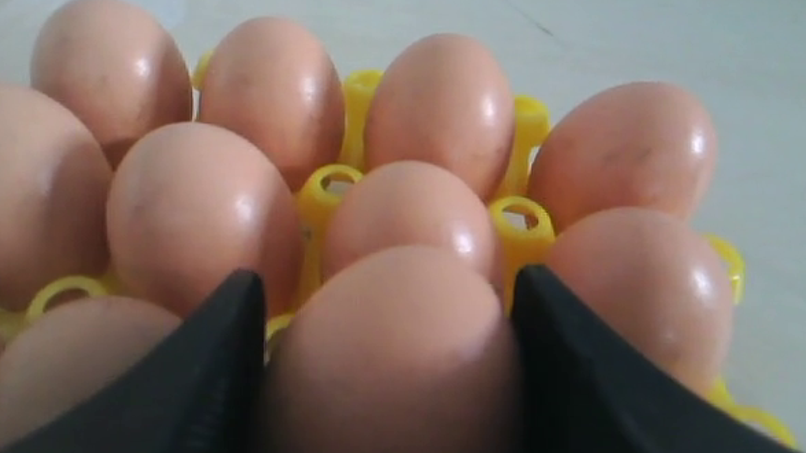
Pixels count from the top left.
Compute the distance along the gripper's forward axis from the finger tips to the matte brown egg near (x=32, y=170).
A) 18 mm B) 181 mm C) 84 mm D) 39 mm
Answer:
D
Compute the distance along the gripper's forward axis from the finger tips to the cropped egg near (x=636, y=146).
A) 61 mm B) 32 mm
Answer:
A
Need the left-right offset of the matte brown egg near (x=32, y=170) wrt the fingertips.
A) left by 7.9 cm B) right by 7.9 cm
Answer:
A
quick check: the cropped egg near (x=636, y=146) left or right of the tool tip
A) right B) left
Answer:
A
